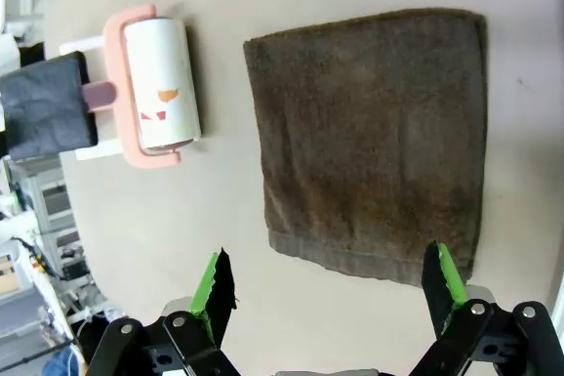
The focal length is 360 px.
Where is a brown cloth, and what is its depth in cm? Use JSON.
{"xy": [371, 104], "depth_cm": 20.0}
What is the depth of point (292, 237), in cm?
25.7
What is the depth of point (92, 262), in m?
0.664
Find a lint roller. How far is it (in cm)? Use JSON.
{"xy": [147, 91], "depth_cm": 26.9}
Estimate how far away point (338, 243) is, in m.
0.230
